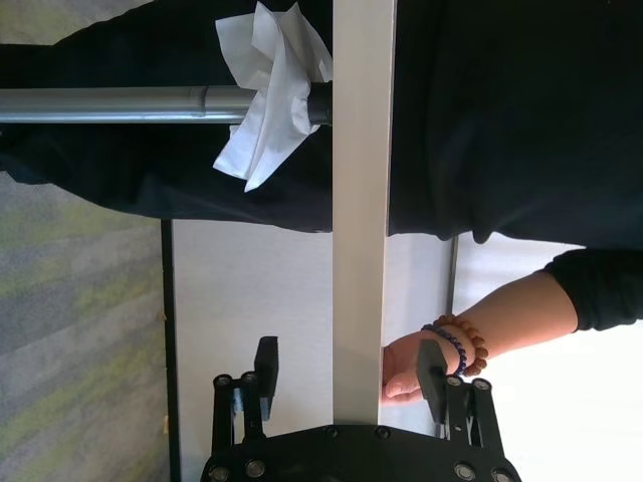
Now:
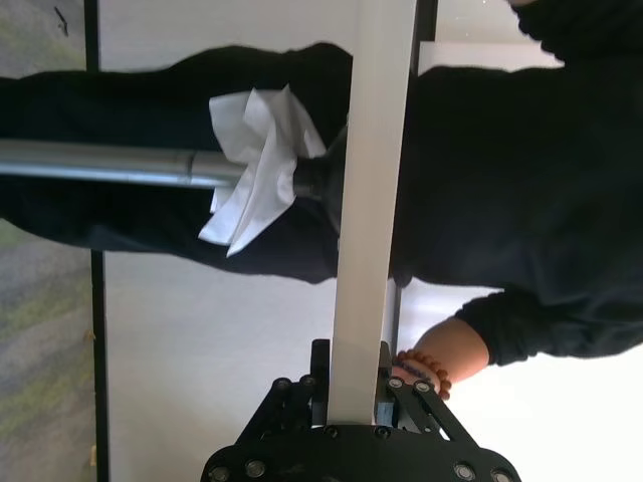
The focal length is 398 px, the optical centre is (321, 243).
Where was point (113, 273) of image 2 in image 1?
[179, 258]
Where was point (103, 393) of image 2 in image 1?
[173, 368]
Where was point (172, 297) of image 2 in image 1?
[234, 282]
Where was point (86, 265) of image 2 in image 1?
[158, 252]
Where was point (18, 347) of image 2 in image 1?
[105, 324]
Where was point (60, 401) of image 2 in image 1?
[139, 373]
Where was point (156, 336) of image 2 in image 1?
[220, 318]
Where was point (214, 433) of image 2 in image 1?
[273, 409]
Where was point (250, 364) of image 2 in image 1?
[307, 345]
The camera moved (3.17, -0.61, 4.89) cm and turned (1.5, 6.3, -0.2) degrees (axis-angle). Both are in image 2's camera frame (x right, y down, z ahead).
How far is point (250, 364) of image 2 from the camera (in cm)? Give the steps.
Same point in image 1: (307, 345)
Lens distortion: small
Without the rotation = (307, 345) rotated by (-1.5, -6.3, 0.2) degrees = (262, 357)
Shift in x = 262 - 250 = 12 px
Pixels from centre = 262 - 321 = -59 px
Depth = (focal length * move right - pixels from centre * move ahead) / shift = (398 * 3.17 - (-59) * 4.89) / 12 = (1261.66 - (-288.51)) / 12 = 1550.17 / 12 = 129.2 cm
